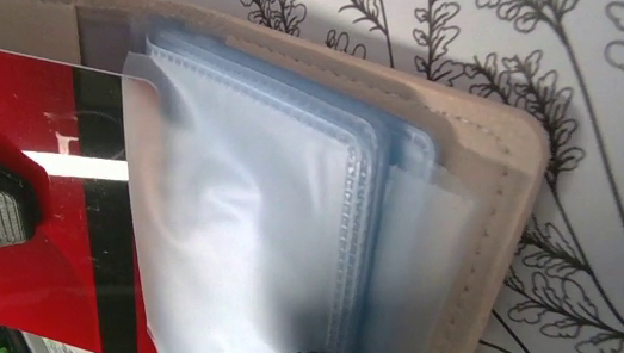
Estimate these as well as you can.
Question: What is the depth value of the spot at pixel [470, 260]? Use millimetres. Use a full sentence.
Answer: The spot at pixel [470, 260] lies at roughly 70 mm from the camera.

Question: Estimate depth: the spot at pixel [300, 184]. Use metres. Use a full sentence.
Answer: Measured from the camera, the spot at pixel [300, 184] is 0.080 m away.

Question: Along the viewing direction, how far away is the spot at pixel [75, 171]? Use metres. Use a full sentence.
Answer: Measured from the camera, the spot at pixel [75, 171] is 0.106 m away.

